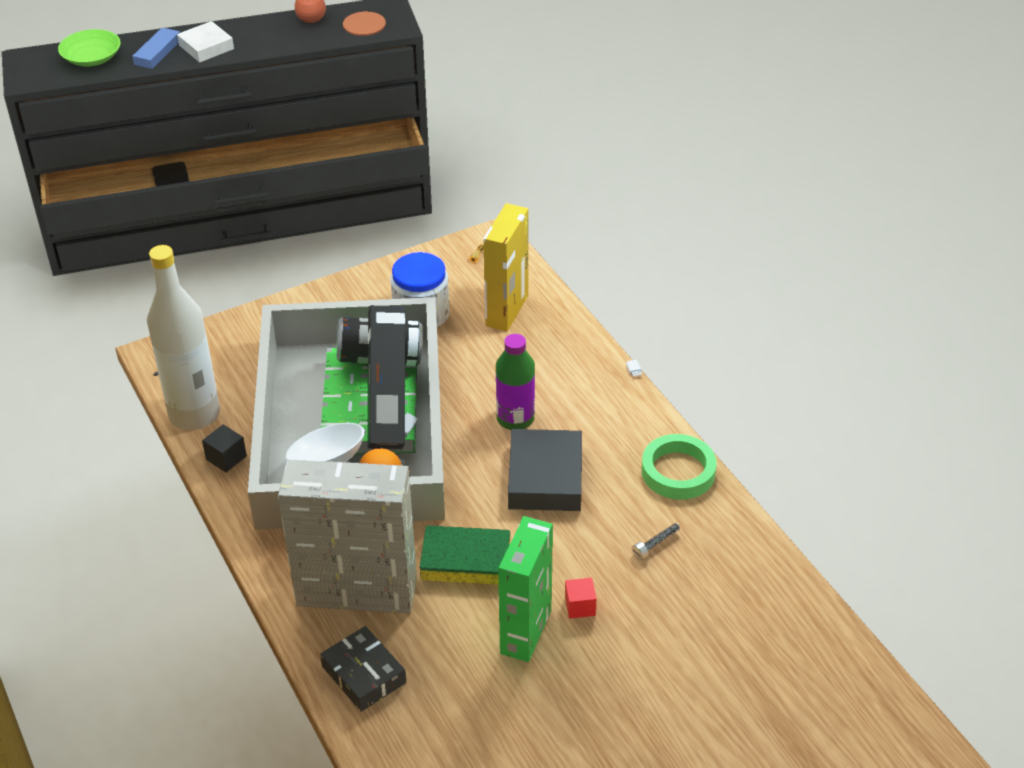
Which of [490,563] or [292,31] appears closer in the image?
[490,563]

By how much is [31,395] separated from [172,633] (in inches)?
28.34

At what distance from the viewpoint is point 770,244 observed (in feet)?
11.661

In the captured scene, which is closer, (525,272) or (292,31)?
(525,272)

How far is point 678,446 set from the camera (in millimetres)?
2216

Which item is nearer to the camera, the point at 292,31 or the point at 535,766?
the point at 535,766

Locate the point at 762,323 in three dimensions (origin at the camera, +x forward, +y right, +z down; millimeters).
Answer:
(3360, 540, -130)

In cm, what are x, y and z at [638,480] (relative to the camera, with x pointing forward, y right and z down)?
(218.7, 17.7, 13.5)

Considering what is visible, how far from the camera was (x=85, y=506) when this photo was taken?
2.993 meters

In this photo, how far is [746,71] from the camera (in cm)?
407.0

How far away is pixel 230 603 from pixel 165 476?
0.355m

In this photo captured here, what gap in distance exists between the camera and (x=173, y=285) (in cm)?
210.7

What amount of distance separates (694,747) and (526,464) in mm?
478

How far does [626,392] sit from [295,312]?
1.675 ft

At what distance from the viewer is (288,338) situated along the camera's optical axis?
7.803 ft

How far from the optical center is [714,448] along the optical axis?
3.094 metres

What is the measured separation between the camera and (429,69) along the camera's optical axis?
4085 mm
